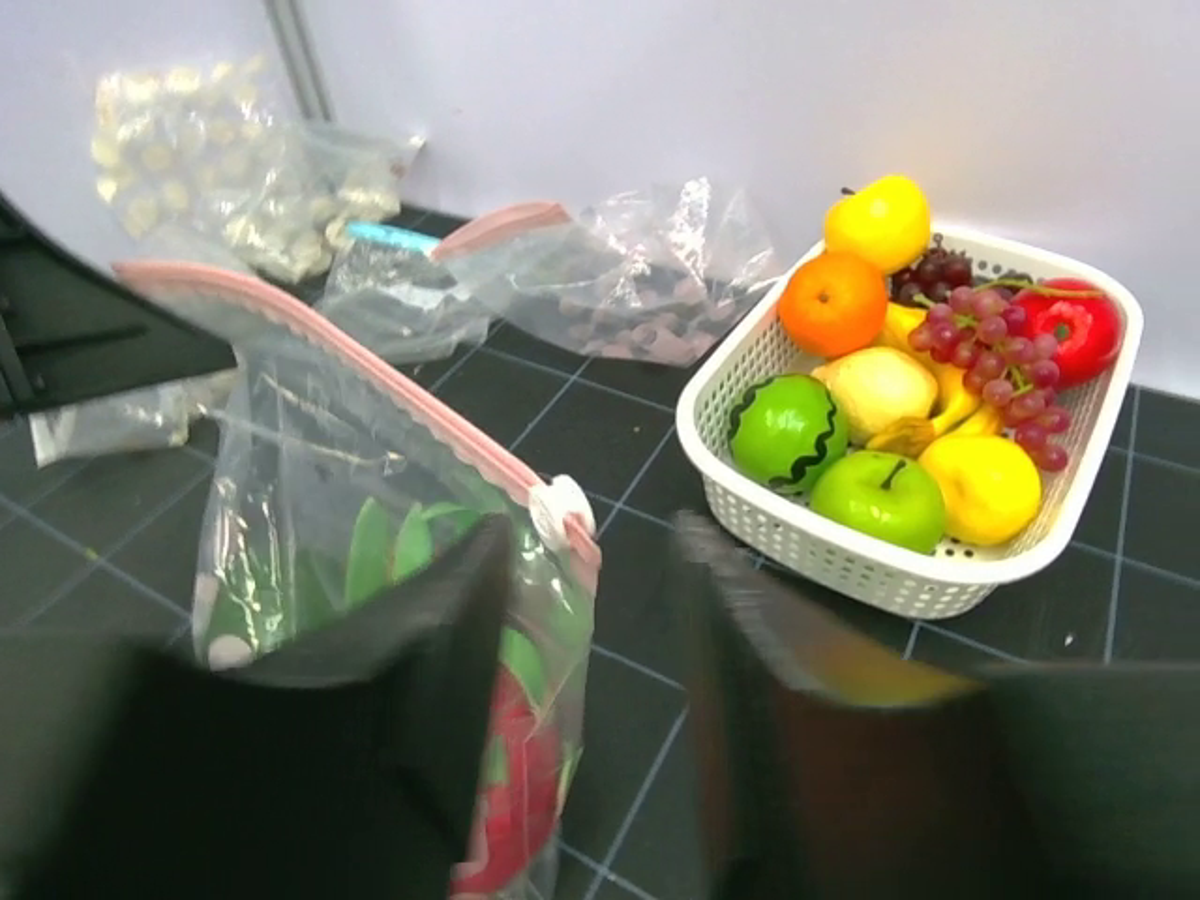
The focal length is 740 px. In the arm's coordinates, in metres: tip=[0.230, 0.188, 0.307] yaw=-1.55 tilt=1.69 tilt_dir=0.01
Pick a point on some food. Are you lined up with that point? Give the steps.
Food: at (882, 495)
Where the gripper would land if lowered vertically: below the image
Error right in the image ~ 0.151 m
Error up in the image ~ 0.201 m
Image right, in the arm's axes = (cos(yaw), sin(yaw)) = (cos(-1.55), sin(-1.55)) = (0.021, -1.000)
Image up, in the arm's axes = (-sin(yaw), cos(yaw)) = (1.000, 0.021)
Move = error right * image right + error up * image up = 0.151 * (0.021, -1.000) + 0.201 * (1.000, 0.021) = (0.204, -0.147) m
Goal = tip + move = (0.230, 0.188) + (0.204, -0.147) = (0.434, 0.041) m
Distance to move = sqrt(0.204**2 + (-0.147)**2) = 0.251 m
Lined up (within 0.02 m)? 0.251 >= 0.02, so no
